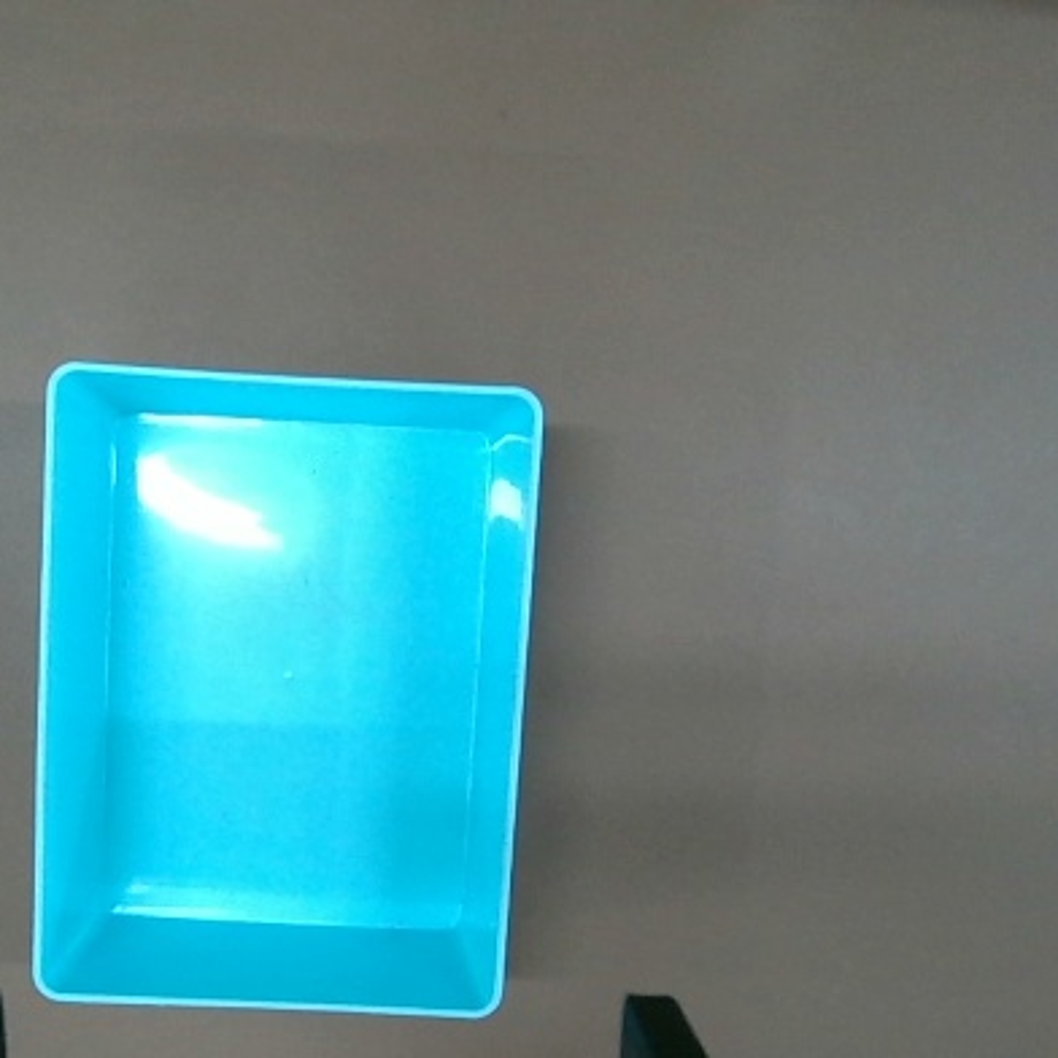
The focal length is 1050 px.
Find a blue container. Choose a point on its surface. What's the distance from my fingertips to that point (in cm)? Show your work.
Where the fingertips would meet: pixel (312, 1054), depth ≈ 16.4 cm
Blue container: pixel (290, 592), depth ≈ 62.0 cm
Forward = object depth - fingertip depth = 62.0 - 16.4 = 45.6 cm
Right of the fingertips ≈ -4.2 cm
Down from the fingertips ≈ -10.2 cm
Total distance = sqrt(forward^2 + right^2 + down^2) = sqrt(45.6^2 + (-4.2)^2 + (-10.2)^2) = 46.9 cm
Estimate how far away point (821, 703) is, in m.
0.635
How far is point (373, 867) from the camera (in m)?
0.639
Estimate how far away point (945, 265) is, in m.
0.611
